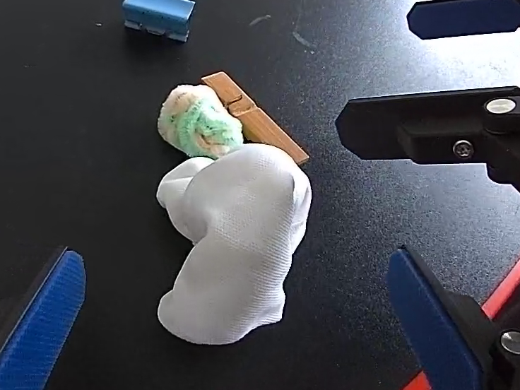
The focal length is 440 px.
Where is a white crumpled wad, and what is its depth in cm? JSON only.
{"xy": [232, 249], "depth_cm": 10.8}
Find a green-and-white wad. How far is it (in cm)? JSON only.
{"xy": [200, 122], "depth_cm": 16.1}
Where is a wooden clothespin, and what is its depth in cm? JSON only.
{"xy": [260, 126], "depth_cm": 17.3}
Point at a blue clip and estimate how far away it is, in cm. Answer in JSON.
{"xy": [157, 13], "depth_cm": 18.8}
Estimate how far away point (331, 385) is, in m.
0.130
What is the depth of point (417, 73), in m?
0.232
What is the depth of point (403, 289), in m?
0.102
